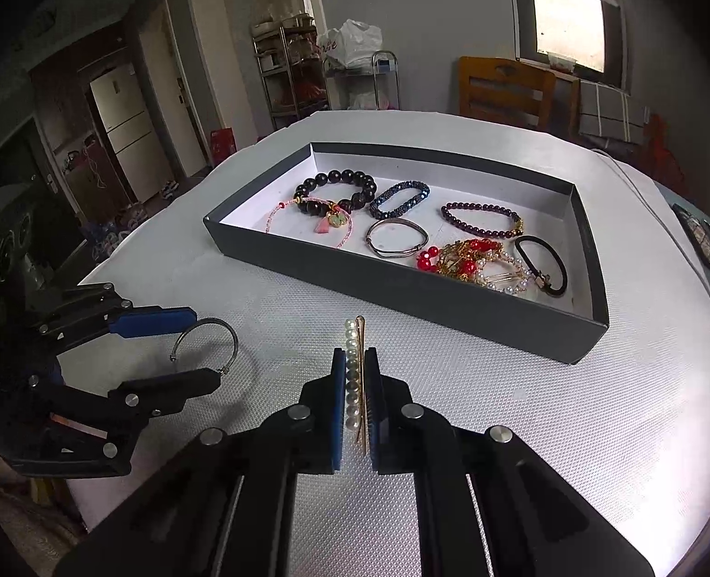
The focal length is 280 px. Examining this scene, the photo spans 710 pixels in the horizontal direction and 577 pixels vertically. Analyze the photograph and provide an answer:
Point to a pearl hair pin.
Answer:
(352, 355)

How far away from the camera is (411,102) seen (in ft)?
3.623

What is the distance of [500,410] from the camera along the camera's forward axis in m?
0.123

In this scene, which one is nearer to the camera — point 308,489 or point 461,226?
point 308,489

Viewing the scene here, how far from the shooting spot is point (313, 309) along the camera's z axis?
0.186 m

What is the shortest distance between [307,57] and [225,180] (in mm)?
2347

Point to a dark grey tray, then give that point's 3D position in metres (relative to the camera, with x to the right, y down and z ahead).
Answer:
(447,304), at (0.050, 0.009, 0.147)

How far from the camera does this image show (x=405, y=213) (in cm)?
24.2

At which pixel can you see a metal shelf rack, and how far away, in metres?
[291, 66], 1.762 metres

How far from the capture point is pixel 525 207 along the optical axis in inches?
9.15

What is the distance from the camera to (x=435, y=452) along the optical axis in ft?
0.202

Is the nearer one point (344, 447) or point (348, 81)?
point (344, 447)

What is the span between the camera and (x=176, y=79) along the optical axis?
1.982 meters

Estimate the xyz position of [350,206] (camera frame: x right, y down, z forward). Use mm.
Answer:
(-4, -73, 244)

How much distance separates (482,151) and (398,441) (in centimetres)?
40.2

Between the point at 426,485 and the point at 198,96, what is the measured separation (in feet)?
8.889

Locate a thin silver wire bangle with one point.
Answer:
(204, 326)

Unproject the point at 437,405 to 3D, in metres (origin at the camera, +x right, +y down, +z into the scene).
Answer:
(0.042, 0.060, 0.132)

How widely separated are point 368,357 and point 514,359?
9.2cm

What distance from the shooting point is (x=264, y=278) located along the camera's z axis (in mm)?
213

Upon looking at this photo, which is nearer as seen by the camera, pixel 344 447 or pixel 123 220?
pixel 344 447
